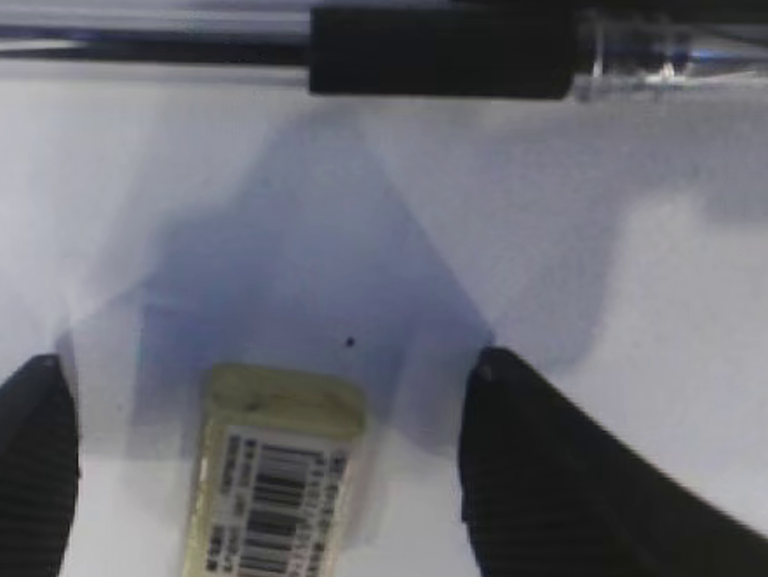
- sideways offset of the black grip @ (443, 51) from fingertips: Right 0.020 m.
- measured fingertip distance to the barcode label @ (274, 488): 0.015 m.
